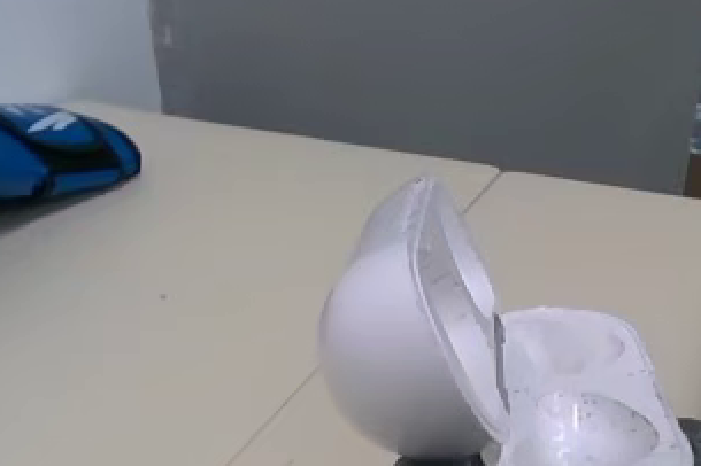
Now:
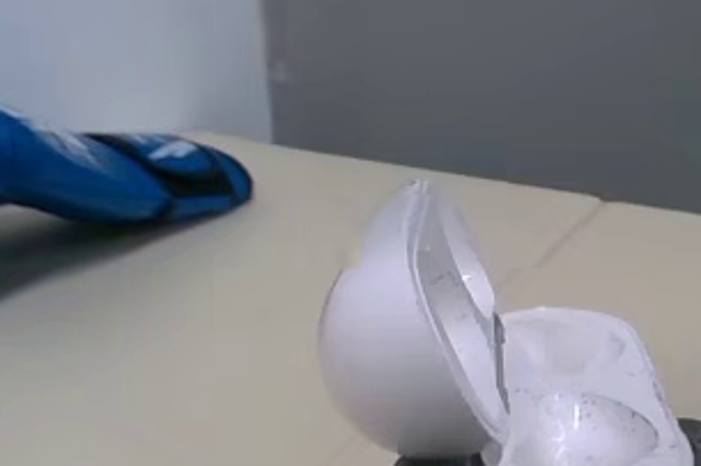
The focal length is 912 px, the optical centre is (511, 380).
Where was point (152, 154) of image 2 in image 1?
[30, 128]
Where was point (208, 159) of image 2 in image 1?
[90, 131]
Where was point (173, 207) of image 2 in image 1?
[53, 183]
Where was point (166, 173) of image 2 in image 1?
[45, 147]
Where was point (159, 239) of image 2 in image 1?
[41, 217]
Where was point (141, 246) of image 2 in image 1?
[21, 225]
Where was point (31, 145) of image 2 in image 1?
out of view
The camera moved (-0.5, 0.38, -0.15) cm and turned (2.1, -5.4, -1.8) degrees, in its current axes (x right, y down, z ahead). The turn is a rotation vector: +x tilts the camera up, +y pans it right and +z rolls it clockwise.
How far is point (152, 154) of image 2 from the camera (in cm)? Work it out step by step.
In image 1: (30, 128)
Lens distortion: small
Corrected for the turn = (30, 128) rotated by (-2.1, 5.4, 1.8) degrees = (146, 161)
Parallax in y = 161 - 154 = 7 px, too small to triangulate
Depth ~ 60.0 cm
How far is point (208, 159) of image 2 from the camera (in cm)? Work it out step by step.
In image 1: (90, 131)
Lens distortion: small
Corrected for the turn = (90, 131) rotated by (-2.1, 5.4, 1.8) degrees = (201, 164)
Parallax in x = 201 - 208 = -7 px, too small to triangulate
Depth ~ 64.1 cm
